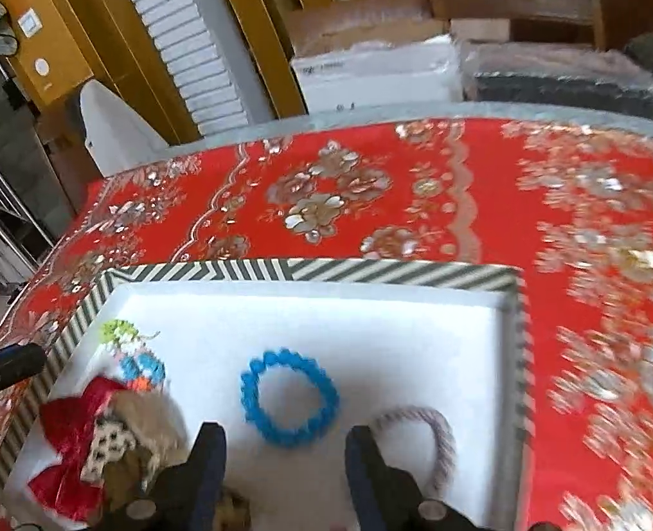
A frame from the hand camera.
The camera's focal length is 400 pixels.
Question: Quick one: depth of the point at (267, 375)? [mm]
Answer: approx. 237 mm

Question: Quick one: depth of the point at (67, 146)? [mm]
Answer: approx. 1062 mm

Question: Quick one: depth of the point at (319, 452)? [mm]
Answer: approx. 192 mm

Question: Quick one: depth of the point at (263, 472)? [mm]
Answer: approx. 190 mm

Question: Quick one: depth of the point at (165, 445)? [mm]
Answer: approx. 185 mm

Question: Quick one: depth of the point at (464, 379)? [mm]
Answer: approx. 204 mm

